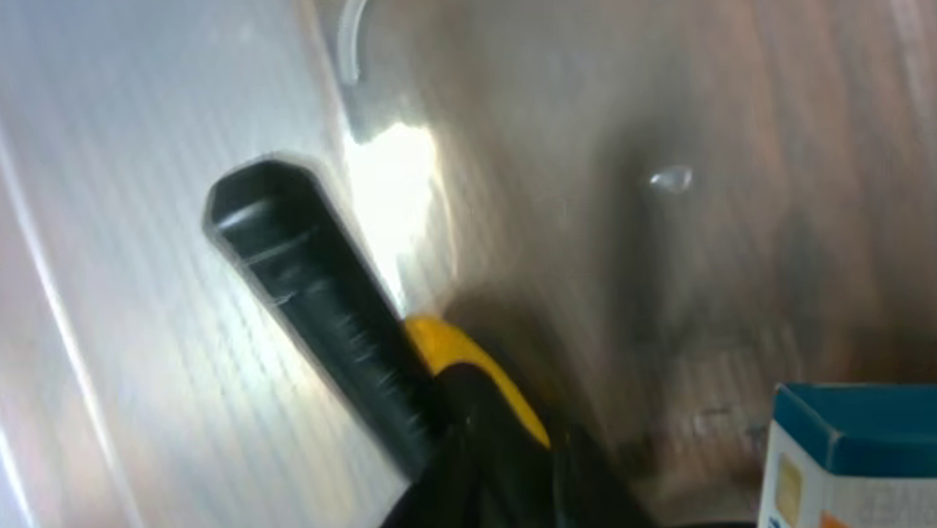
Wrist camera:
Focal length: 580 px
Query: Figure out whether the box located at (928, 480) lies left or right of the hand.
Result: Right.
